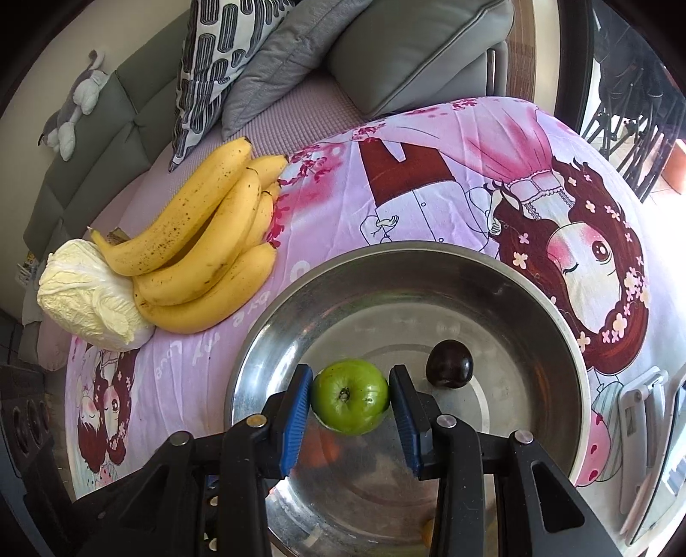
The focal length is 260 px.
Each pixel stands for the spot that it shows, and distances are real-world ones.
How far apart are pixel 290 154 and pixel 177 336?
0.916ft

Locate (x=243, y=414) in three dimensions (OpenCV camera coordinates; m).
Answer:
(-0.074, 0.080, 0.165)

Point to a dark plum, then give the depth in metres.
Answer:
(449,363), 0.140 metres

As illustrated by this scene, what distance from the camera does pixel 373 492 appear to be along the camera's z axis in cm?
14.4

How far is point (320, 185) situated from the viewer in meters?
0.26

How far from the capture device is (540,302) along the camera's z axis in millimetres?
124

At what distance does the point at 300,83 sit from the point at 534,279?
52.5 cm

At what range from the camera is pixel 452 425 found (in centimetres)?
7.6

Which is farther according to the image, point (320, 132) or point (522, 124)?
point (320, 132)

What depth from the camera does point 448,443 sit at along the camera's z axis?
7.1 cm

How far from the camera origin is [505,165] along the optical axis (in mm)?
197

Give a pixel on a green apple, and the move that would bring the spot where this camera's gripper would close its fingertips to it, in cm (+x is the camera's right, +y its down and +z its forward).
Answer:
[350, 396], offset (0.0, 0.3, -2.5)

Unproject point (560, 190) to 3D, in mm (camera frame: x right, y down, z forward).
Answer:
(196, -103, 167)

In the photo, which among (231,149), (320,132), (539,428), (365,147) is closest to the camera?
(539,428)

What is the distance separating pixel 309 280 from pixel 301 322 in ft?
0.10

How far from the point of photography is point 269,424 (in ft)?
0.26

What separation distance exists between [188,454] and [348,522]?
0.474 feet

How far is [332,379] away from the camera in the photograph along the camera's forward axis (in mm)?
108

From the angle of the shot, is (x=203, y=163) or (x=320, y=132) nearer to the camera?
(x=203, y=163)

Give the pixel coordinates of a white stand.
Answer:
(643,429)
